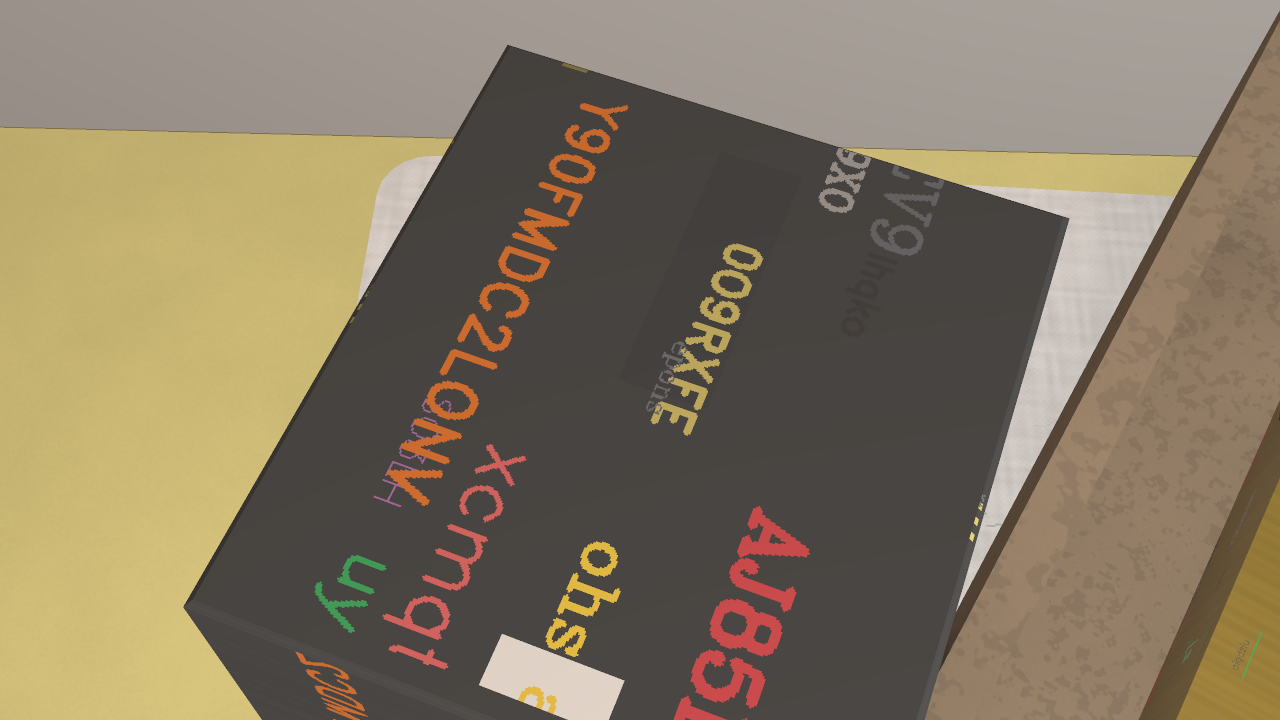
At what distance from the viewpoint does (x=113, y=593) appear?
0.359m

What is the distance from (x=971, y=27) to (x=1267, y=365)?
35.6 centimetres

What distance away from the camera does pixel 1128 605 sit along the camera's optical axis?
1.178ft

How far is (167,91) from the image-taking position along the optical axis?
0.760 m

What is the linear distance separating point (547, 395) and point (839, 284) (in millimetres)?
35

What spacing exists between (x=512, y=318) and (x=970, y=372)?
0.049 m

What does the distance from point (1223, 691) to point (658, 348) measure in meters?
0.208

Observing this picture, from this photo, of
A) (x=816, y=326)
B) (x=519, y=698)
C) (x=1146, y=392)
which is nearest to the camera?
(x=519, y=698)

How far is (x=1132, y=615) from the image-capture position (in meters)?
0.358

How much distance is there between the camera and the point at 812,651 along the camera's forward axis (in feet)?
0.456

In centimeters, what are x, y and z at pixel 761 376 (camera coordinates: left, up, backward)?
(-1.3, -0.2, -15.4)

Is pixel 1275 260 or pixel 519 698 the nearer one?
pixel 519 698

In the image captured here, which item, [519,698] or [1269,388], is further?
[1269,388]

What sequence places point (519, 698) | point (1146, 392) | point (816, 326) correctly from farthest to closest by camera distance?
point (1146, 392) > point (816, 326) > point (519, 698)

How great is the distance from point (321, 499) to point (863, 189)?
7.0 centimetres

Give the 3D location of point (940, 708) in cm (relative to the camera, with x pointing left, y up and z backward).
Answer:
(-4.7, -5.4, -22.6)

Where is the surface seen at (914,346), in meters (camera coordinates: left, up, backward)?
(-0.030, 0.001, -0.156)

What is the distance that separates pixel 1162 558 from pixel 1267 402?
58 millimetres

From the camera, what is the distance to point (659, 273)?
16.1 cm

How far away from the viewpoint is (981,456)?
0.150 m

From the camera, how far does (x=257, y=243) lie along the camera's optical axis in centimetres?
41.2

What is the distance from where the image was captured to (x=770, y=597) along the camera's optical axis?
0.465 feet
